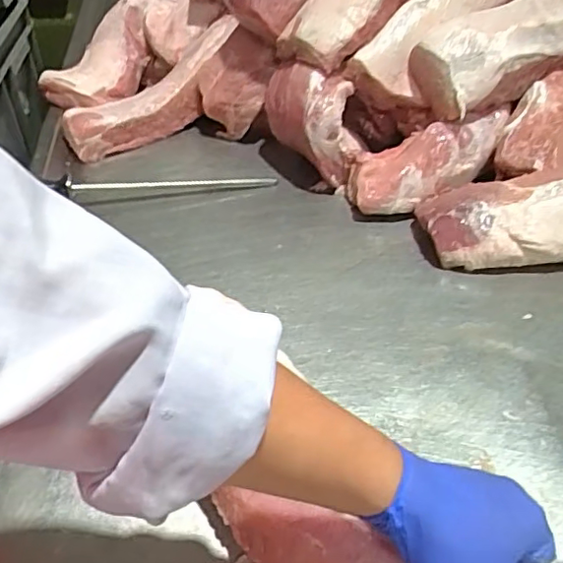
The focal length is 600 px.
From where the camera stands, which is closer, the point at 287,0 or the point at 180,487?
the point at 180,487

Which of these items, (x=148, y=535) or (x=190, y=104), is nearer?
(x=148, y=535)

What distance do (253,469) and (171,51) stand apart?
971 millimetres

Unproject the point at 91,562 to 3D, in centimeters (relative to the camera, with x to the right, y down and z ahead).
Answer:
(-14.9, 22.0, 46.9)

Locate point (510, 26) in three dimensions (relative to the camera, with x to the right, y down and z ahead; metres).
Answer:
(0.315, -0.352, 0.824)

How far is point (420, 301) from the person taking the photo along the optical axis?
0.704m

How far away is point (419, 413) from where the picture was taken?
0.580 m

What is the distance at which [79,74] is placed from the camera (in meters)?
1.071

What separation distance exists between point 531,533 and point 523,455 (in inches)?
8.07

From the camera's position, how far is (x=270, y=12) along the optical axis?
2.938 feet

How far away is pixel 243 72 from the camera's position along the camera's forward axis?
3.215ft

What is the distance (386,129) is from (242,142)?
243mm

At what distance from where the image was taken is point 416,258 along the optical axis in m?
0.768

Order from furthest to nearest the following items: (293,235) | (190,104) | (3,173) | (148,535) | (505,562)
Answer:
(190,104)
(293,235)
(148,535)
(505,562)
(3,173)

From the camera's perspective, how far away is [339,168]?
2.843ft

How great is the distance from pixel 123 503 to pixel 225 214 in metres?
0.605

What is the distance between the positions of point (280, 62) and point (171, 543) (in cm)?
72.3

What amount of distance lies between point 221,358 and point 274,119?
0.688m

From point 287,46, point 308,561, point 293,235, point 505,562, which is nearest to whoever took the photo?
point 505,562

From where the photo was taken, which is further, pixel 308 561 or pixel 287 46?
pixel 287 46

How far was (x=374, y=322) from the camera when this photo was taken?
2.239 feet

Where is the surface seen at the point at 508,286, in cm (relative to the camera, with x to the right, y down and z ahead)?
(27.9, 0.7, 73.6)

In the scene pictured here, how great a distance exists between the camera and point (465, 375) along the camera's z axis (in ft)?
2.024
